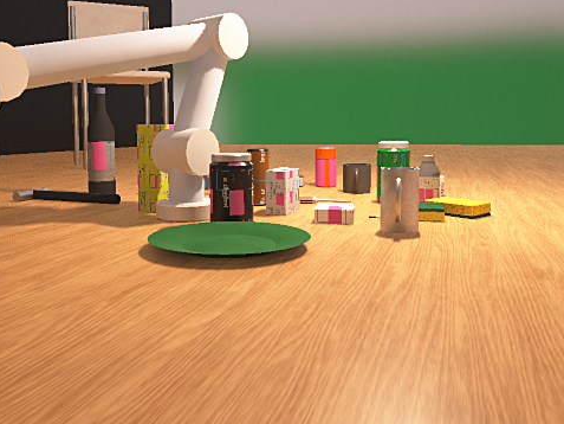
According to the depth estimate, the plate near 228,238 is 87.6 centimetres from the camera.
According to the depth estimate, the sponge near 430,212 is 105.9 centimetres from the camera.
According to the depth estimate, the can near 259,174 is 124.8 centimetres from the camera.
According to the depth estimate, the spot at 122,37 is 95.8 centimetres from the camera.
